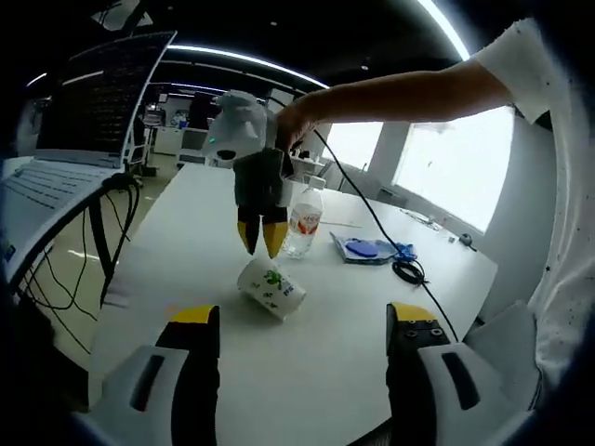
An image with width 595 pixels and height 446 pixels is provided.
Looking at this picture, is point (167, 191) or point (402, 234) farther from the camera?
point (402, 234)

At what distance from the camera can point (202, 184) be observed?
2.235ft

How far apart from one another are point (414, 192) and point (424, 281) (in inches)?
102.31

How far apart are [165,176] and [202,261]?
3.574 m

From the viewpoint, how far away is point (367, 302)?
0.346m

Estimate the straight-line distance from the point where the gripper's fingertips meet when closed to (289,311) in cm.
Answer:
13.9

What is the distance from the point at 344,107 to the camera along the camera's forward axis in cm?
23.1

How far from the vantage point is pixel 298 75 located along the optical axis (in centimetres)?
358.2

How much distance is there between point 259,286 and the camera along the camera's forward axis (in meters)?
0.246

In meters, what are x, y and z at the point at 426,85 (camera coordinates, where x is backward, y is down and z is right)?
(-0.177, -0.182, 0.167)

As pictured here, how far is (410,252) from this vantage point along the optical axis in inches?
24.87

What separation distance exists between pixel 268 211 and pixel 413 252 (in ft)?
2.044

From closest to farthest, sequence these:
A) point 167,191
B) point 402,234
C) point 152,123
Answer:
point 167,191
point 402,234
point 152,123

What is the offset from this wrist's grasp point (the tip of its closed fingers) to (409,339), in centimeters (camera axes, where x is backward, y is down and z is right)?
(6.0, 0.2, 4.9)

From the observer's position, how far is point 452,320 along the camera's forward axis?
329mm

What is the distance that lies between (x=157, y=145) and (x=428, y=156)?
20.106ft

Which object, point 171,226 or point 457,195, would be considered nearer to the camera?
point 171,226

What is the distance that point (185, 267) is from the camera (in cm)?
28.1

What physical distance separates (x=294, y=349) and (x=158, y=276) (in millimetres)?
230

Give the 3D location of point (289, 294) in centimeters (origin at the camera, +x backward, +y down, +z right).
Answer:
(-24.2, 9.5, -1.7)

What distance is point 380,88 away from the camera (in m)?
0.202

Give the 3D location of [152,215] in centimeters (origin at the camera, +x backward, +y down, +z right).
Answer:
(-37.5, -1.4, -36.6)

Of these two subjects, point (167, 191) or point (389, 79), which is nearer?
point (389, 79)

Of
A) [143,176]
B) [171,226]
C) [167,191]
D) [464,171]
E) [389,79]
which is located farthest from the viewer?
[143,176]

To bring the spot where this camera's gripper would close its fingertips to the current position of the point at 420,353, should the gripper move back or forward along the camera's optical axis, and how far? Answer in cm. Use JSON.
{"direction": "back", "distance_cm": 7.1}

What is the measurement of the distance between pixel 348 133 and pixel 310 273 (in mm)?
4426

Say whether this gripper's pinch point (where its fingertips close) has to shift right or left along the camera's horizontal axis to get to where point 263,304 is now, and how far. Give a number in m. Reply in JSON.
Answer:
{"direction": "left", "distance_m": 0.051}
